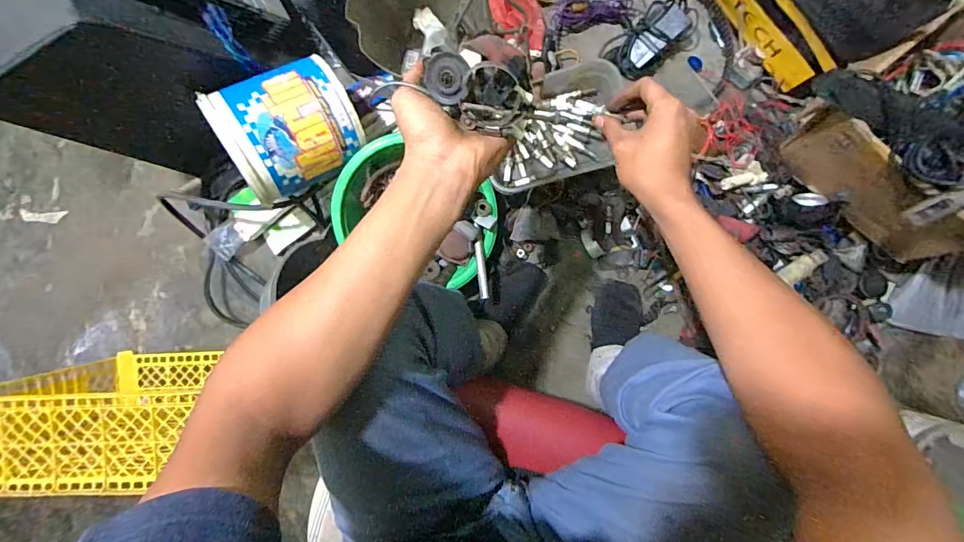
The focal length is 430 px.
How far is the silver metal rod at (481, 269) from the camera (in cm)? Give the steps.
Opposite edges: (478, 240), (485, 300)
True size ≈ 10.4 cm
Size in the image = √((485 − 478)² + (300 − 240)²) = 60 px
Depth = focal length × true size ÷ size in the image = 430 × 10.4 ÷ 60 = 74.5 cm
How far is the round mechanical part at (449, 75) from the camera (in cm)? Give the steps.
Opposite edges: (446, 51), (446, 106)
True size ≈ 4.5 cm
Size in the image = 106 − 51 = 55 px
Depth = focal length × true size ÷ size in the image = 430 × 4.5 ÷ 55 = 35.2 cm
